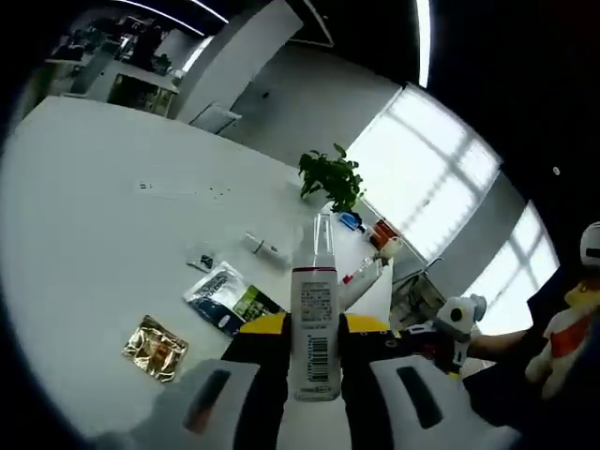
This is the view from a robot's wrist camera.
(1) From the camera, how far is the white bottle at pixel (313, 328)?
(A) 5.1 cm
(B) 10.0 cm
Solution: B
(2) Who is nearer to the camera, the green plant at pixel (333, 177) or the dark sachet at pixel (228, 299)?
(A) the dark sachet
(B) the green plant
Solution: A
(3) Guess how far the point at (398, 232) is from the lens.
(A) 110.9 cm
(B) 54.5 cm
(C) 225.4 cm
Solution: C
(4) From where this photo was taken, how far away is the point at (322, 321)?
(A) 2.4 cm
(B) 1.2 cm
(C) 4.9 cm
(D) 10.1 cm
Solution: D
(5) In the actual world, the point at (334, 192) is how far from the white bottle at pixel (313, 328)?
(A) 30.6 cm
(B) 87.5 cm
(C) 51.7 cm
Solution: B
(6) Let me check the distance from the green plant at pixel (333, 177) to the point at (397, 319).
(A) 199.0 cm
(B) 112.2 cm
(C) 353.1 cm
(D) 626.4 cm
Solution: A
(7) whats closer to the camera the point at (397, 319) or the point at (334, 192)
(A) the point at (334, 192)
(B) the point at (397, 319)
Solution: A
